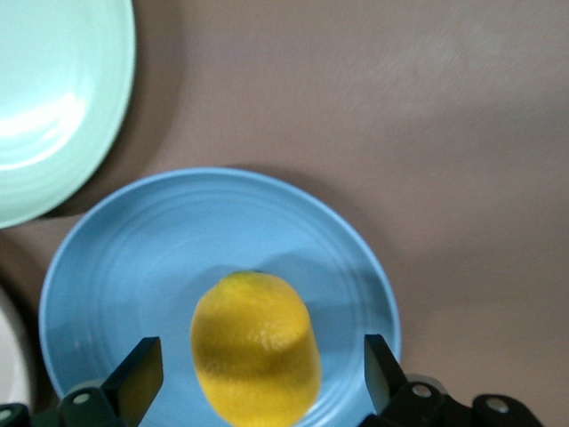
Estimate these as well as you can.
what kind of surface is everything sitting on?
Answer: plain brownish-beige surface
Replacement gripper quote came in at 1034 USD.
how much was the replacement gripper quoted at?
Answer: It was quoted at 1034 USD.
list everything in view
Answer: A lemon on a blue plate, part of a pale mint-green plate, the edge of a round white item, and two black gripper fingers.
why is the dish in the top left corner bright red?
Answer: It isn't red, it's a pale mint green.
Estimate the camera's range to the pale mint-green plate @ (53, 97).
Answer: 6.9 in.
